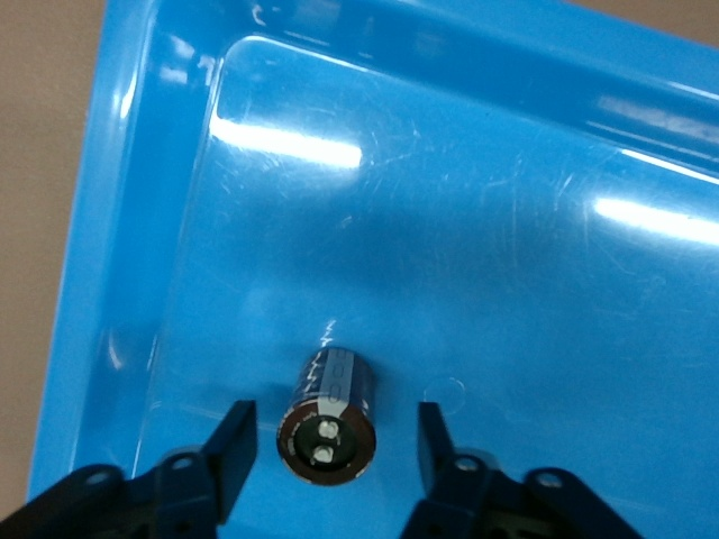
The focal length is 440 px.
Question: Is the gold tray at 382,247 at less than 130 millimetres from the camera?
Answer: No gold tray in view, so I can't say.

Question: How far does the capacitor lie from the point of view of this shot, in mm? No need to be exact.
Answer: about 133 millimetres

Question: If I drew a straight line from the blue tray at 451,226 to the spot at 43,268, how long would it be, in mm? No need to be exact.
Answer: about 156 millimetres

